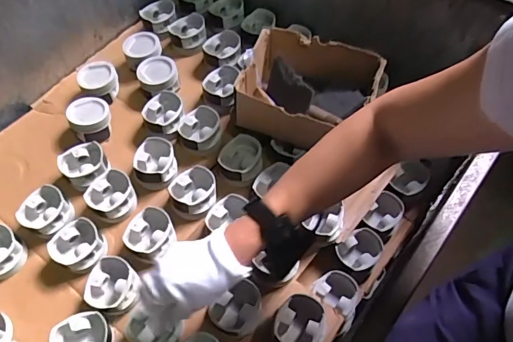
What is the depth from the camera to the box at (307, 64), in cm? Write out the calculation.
Edges: (248, 66), (371, 101)
Real size parallel to the image plane ≈ 21.0 cm
Apparent size = √((371 − 248)² + (101 − 66)²) = 128 px
Focal length ≈ 420 px
Distance from the camera = focal length × real size / apparent size = 420 × 21.0 / 128 = 68.9 cm
